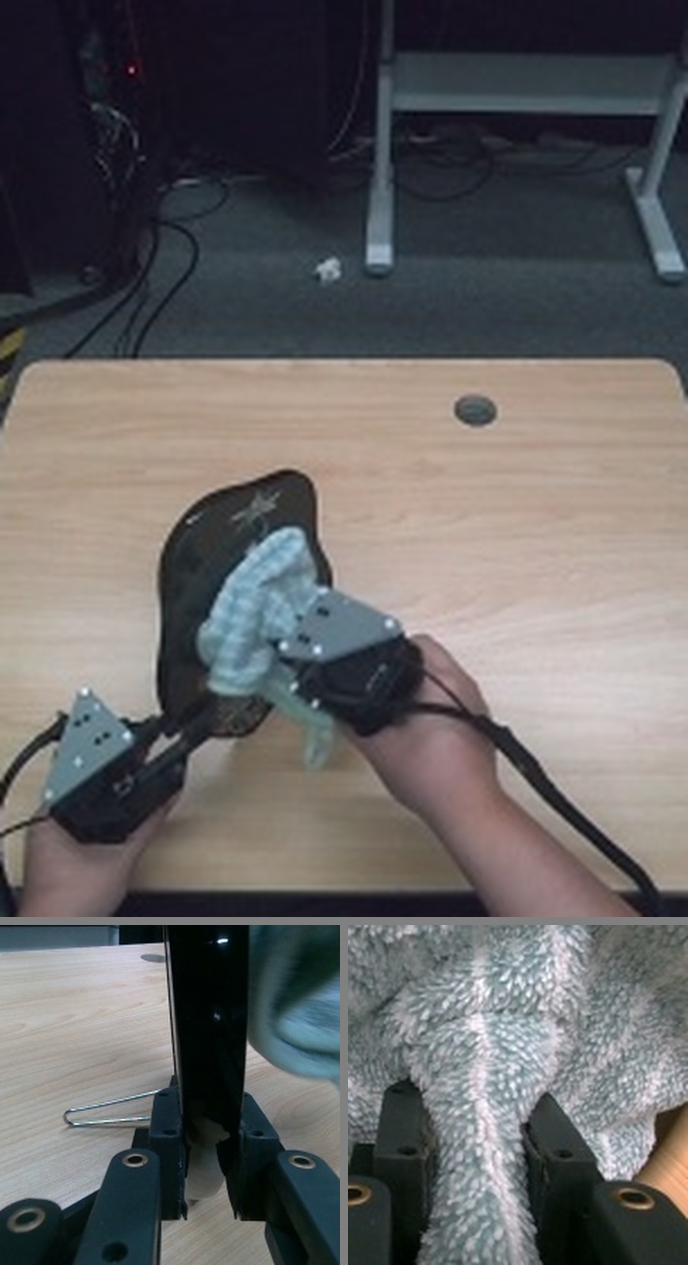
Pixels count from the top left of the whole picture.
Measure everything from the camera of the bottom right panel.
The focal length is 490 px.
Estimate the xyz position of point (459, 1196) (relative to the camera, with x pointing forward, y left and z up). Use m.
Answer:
(0.080, 0.010, -0.017)

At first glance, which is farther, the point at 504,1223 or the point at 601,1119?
the point at 601,1119

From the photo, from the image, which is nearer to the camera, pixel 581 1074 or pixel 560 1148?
pixel 560 1148

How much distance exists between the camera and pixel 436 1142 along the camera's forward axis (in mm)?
87

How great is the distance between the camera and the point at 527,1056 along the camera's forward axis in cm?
9.7

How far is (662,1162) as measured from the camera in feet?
0.98

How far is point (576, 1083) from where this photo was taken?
116mm

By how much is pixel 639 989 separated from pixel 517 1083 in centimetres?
3.5

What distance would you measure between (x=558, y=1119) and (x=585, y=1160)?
0.01 metres

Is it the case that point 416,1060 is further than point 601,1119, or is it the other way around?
point 601,1119

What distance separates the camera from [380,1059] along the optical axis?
99 mm

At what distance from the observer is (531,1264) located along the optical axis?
7.9 cm

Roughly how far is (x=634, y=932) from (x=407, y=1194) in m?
0.07

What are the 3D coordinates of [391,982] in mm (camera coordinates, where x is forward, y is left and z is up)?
(95, 25, 23)

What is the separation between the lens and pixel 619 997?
0.359 feet

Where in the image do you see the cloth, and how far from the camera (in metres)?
(466, 1004), 0.097 metres

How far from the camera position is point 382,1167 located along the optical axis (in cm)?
7.5
